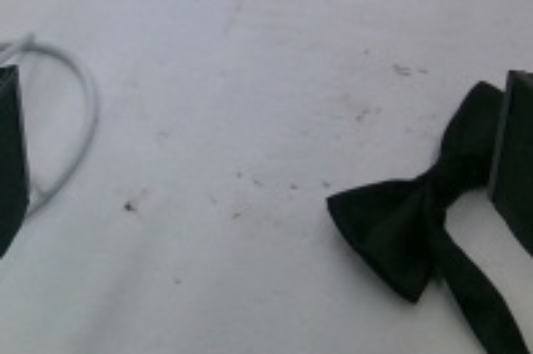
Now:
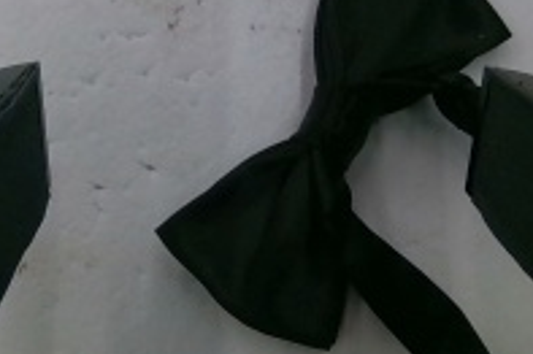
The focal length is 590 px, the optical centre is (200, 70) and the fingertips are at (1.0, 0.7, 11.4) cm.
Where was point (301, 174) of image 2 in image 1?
[416, 195]
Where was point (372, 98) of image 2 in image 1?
[472, 168]
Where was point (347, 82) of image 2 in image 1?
[459, 152]
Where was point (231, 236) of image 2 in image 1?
[365, 222]
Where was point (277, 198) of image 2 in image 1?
[397, 206]
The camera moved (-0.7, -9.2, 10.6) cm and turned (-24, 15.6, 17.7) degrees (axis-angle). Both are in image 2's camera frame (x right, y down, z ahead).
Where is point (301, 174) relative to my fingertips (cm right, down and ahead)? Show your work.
Same point in image 1: (416, 195)
Lens distortion: small
Without the rotation = (416, 195) rotated by (24, -15.6, -17.7) degrees = (237, -98)
Shift in y = -98 − 174 = -272 px
Pixels from centre = -98 − 70 = -168 px
Depth = (focal length × move down − pixels from centre × move ahead) / shift = (590 × (-9.2) − (-168) × 10.6) / (-272) = (-5428 − (-1780.8)) / (-272) = -3647.2 / (-272) = 13.4 cm
Right of the camera = (x − centre x) × depth / focal length = (301 − 200) × 13.4 / 590 = 2.3 cm
Down from the camera = (y − centre y) × depth / focal length = (174 − 70) × 13.4 / 590 = 2.4 cm
Offset = (right, down, depth) − fingertips = (2.3, 2.4, 13.4) − (1.0, 0.7, 11.4) = (1.3, 1.7, 2.0) cm
Would the fingertips close on that exact spot? no
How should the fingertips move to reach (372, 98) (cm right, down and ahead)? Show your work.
Same point in image 1: (472, 168)
Lens distortion: small
Without the rotation = (472, 168) rotated by (24, -15.6, -17.7) degrees = (281, -140)
Shift in y = -140 − 98 = -238 px
Pixels from centre = -140 − 70 = -210 px
Depth = (focal length × move down − pixels from centre × move ahead) / shift = (590 × (-9.2) − (-210) × 10.6) / (-238) = (-5428 − (-2226)) / (-238) = -3202 / (-238) = 13.5 cm
Right of the camera = (x − centre x) × depth / focal length = (372 − 200) × 13.5 / 590 = 3.9 cm
Down from the camera = (y − centre y) × depth / focal length = (98 − 70) × 13.5 / 590 = 0.6 cm
Offset = (right, down, depth) − fingertips = (3.9, 0.6, 13.5) − (1.0, 0.7, 11.4) = (2.9, -0.1, 2.1) cm
Would the fingertips close on that exact spot? no
